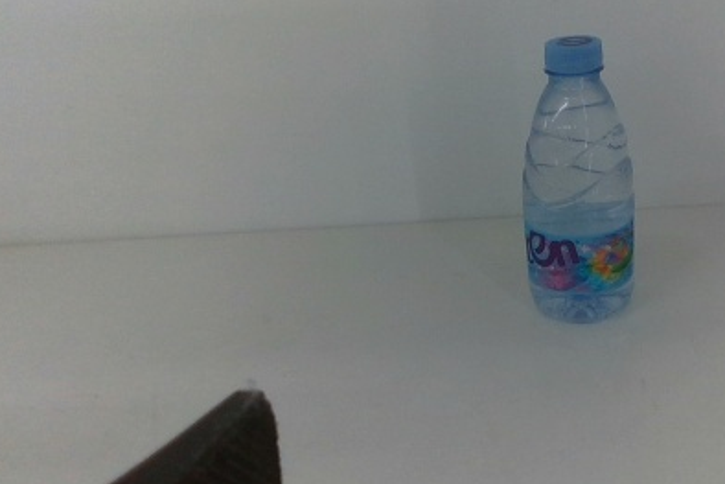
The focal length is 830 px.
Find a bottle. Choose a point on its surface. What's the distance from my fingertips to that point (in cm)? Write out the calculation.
Where the fingertips would meet: pixel (533, 453), depth ≈ 11.9 cm
Bottle: pixel (580, 194), depth ≈ 46.7 cm
Forward = object depth − fingertip depth = 46.7 − 11.9 = 34.8 cm
Right of the fingertips ≈ 4.6 cm
Down from the fingertips ≈ -5.3 cm
Distance = √(forward² + right² + down²) = √(34.8² + 4.6² + (-5.3)²) = 35.5 cm
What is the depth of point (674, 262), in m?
0.579
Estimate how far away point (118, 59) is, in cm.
60.9
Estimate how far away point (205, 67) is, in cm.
61.1
